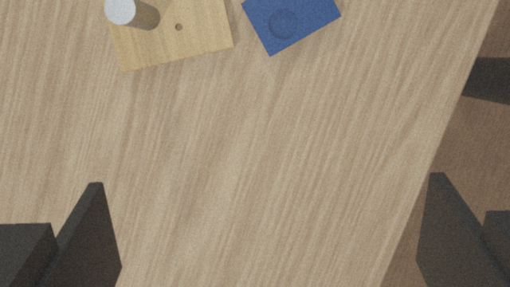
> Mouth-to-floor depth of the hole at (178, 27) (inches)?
0.3
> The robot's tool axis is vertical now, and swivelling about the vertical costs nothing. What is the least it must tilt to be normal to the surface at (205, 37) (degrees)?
0
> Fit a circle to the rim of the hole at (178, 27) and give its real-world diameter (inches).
0.2
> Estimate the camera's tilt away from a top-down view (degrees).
11
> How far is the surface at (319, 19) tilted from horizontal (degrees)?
0
